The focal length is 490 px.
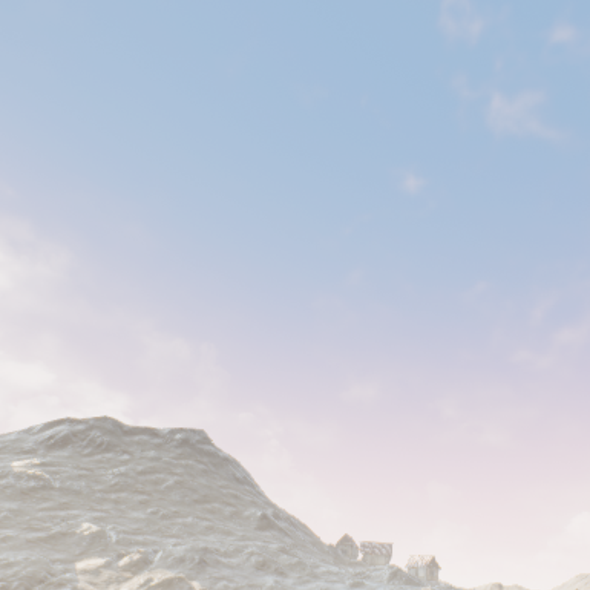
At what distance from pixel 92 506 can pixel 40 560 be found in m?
25.6

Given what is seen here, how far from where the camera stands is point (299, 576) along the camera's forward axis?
215ft

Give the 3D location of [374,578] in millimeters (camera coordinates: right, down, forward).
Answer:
(12829, 45256, 71547)

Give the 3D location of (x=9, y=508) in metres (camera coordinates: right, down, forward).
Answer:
(-39.45, 30.72, 70.45)

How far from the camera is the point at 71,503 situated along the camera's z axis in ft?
258

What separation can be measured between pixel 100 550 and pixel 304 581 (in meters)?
26.7

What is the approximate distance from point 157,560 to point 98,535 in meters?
9.54

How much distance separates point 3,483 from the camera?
79.1 metres

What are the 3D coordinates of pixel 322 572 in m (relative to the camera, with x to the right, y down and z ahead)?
(4.54, 43.39, 71.00)

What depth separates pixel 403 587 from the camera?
64.4m

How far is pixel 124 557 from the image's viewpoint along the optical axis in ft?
200

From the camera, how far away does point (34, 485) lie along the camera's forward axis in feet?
266

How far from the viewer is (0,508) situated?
6976cm

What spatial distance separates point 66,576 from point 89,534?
48.4 ft

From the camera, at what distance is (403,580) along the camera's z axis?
228 feet

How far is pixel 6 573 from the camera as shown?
164ft
